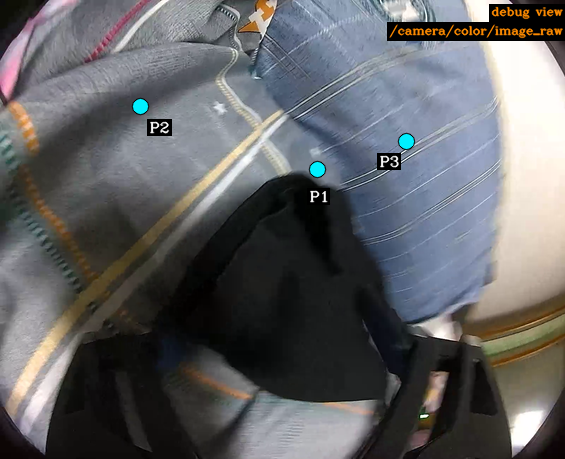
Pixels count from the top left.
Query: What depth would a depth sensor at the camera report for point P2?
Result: 94mm
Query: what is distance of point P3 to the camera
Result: 289mm
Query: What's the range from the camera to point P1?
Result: 296mm
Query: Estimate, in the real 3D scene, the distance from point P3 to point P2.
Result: 356mm
